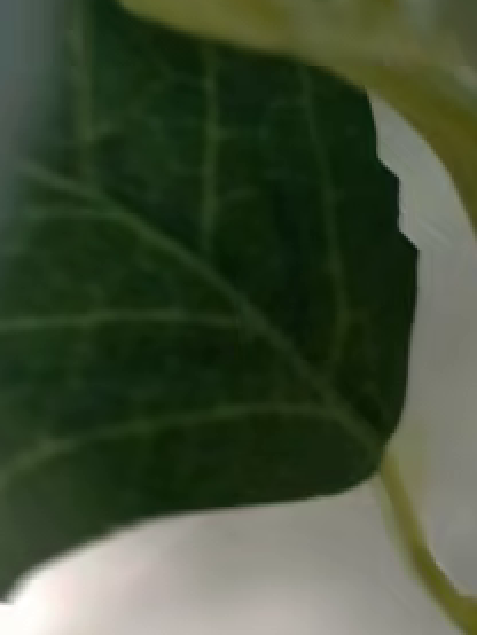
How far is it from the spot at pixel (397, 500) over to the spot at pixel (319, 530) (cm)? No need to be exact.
1 centimeter
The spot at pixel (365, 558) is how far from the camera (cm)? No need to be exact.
10 centimeters
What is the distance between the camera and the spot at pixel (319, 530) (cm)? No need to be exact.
10 centimeters
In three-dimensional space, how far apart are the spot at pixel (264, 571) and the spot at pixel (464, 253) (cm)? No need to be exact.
4 centimeters
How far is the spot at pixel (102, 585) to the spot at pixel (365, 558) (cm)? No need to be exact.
3 centimeters
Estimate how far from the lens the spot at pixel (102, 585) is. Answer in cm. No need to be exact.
11 centimeters
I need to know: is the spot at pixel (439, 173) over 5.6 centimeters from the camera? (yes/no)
yes
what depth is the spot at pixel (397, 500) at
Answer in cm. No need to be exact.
9 centimeters
